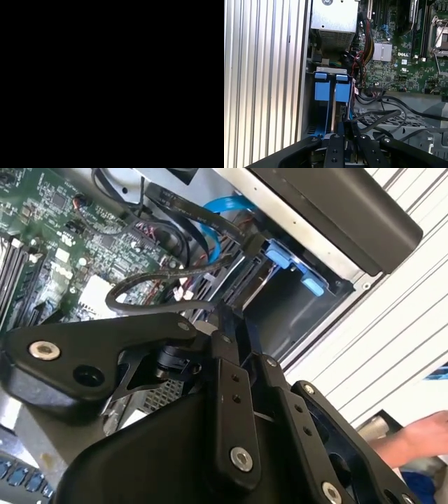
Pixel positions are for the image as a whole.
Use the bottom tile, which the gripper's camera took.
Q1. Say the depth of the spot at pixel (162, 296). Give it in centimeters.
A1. It's 31.2 centimeters away.

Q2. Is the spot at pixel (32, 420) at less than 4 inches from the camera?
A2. Yes.

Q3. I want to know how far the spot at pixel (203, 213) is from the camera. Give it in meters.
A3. 0.140 meters or so.

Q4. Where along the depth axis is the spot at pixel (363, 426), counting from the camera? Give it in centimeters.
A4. About 67.4 centimeters from the camera.

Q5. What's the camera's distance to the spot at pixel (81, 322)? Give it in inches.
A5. Approximately 3.3 inches.

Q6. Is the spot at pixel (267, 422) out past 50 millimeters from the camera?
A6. Yes.

